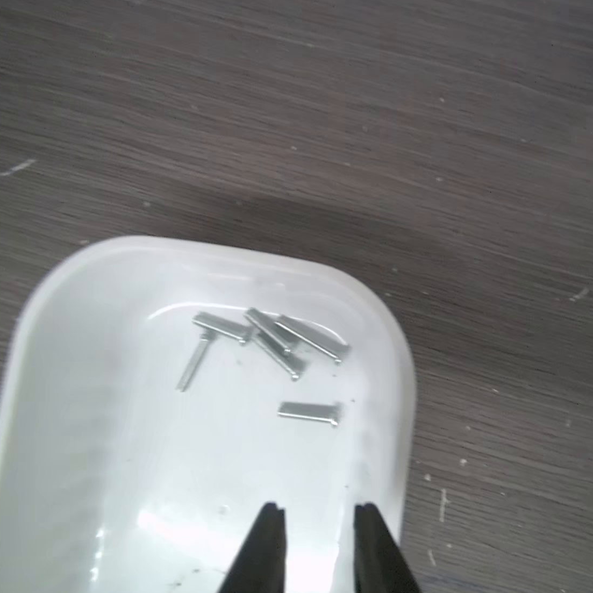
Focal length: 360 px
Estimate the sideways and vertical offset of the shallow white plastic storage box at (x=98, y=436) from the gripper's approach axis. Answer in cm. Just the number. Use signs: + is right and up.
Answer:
(-12.0, -4.9)
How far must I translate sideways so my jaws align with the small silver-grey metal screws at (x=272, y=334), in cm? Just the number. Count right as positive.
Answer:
-3.3
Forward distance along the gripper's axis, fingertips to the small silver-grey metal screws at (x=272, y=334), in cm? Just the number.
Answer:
11.4
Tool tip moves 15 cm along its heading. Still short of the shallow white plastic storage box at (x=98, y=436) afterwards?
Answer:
No
